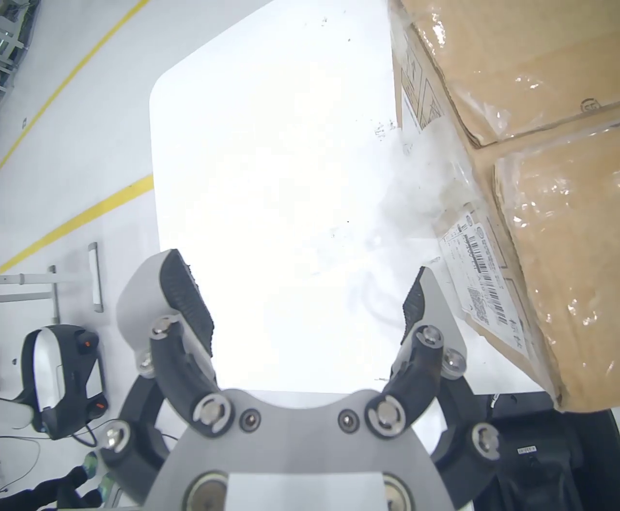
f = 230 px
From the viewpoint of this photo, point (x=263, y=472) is 50 millimeters away.
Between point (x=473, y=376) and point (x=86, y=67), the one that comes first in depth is point (x=473, y=376).
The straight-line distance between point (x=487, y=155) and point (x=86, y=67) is 2879 millimeters.
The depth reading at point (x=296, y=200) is 319 millimeters.
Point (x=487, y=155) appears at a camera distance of 100 millimeters.
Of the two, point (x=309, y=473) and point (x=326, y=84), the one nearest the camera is point (x=309, y=473).
